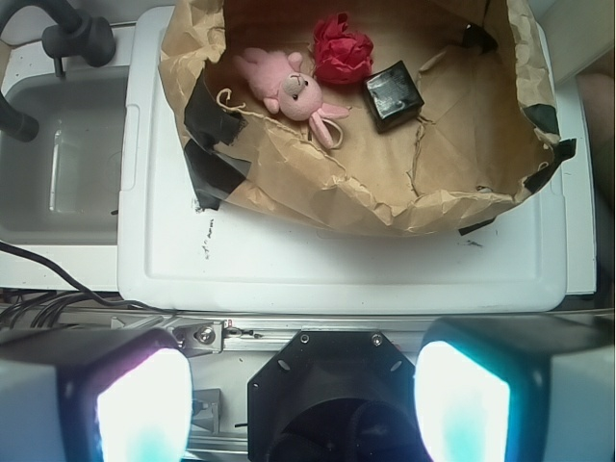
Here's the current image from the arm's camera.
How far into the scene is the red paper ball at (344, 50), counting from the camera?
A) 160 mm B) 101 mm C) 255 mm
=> C
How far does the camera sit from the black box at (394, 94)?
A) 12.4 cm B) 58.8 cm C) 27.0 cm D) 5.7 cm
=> C
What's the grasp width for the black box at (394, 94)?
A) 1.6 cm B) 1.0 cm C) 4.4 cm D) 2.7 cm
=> C
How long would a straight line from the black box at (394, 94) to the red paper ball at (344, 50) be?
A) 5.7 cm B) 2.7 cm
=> A
